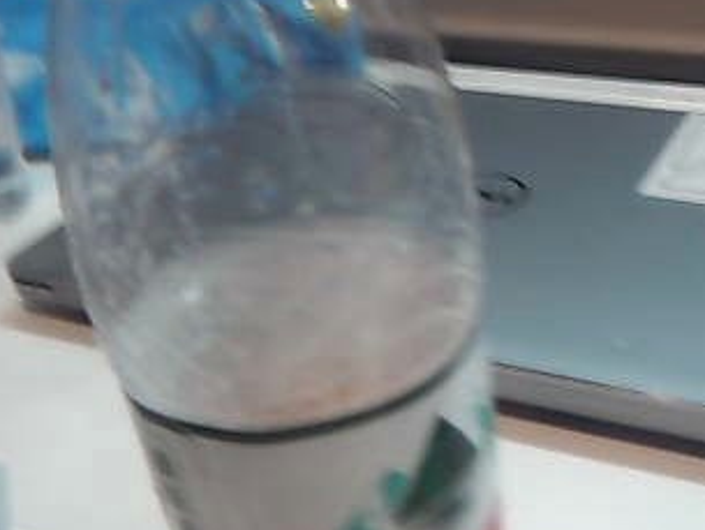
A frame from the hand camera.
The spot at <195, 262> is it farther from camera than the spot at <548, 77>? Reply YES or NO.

NO

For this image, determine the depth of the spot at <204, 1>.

about 13.9 cm

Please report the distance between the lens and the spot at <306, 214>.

about 14.4 cm

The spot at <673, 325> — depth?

about 34.3 cm

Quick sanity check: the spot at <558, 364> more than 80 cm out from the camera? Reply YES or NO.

NO

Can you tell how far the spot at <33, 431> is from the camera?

about 37.2 cm

